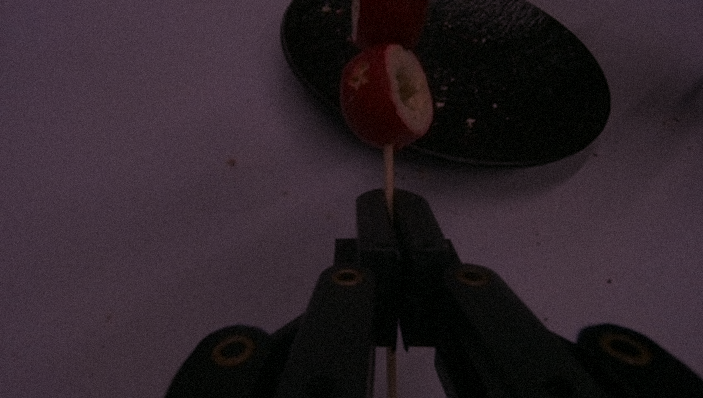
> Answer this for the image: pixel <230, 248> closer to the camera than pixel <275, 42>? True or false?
True
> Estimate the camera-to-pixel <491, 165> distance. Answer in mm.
169
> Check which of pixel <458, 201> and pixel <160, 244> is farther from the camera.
pixel <458, 201>
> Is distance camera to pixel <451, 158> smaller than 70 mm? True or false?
False
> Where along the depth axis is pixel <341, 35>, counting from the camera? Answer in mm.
233
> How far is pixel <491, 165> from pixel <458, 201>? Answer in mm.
25
